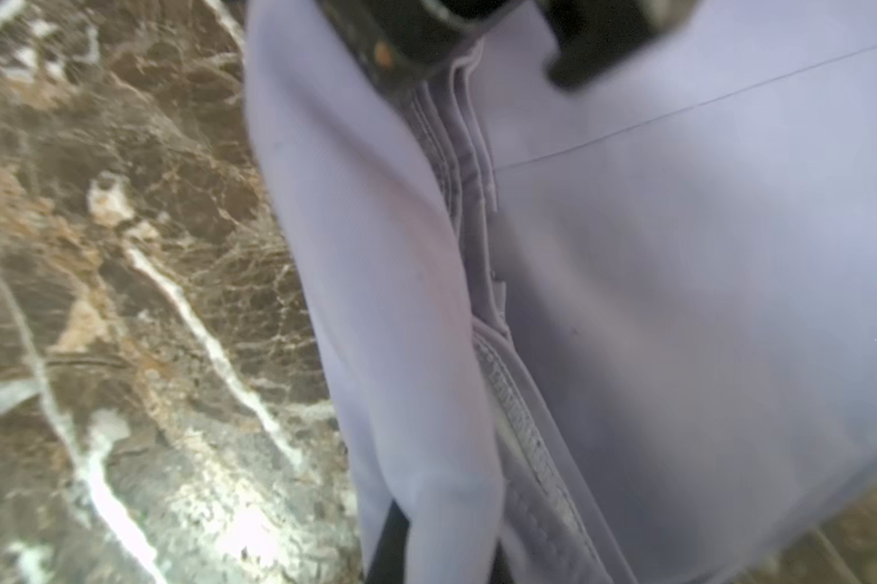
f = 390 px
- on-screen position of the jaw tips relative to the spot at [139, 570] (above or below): above
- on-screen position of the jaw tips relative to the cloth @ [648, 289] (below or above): below
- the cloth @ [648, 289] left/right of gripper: right
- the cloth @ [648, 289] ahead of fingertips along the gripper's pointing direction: 4.0 cm
